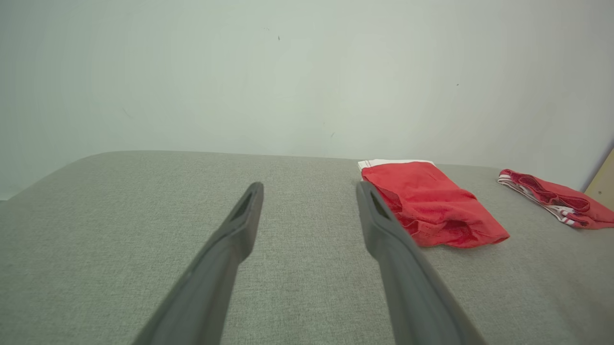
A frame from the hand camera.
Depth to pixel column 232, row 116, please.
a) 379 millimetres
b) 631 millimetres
b
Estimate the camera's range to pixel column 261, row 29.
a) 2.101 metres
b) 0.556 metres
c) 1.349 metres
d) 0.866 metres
b
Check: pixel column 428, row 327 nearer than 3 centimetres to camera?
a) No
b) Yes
a
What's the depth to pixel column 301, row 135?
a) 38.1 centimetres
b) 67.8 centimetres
b
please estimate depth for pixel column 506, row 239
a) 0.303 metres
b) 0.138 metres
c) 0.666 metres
a
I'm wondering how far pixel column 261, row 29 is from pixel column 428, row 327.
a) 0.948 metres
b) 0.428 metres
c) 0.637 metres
c
